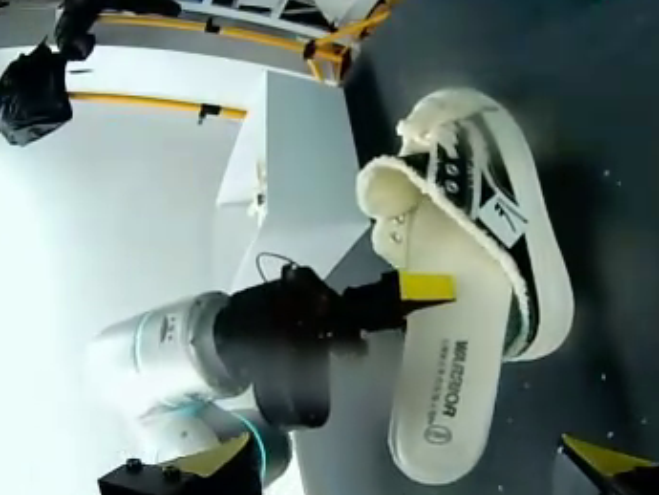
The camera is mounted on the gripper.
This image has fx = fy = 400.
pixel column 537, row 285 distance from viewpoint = 24 cm
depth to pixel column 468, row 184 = 27 cm
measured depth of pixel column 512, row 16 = 32 cm
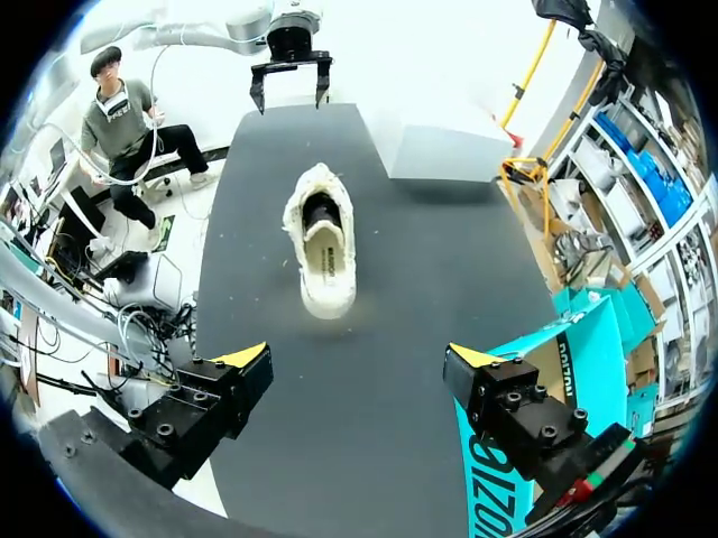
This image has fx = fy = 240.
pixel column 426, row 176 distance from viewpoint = 49 cm
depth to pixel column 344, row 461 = 24 cm
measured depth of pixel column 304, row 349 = 31 cm
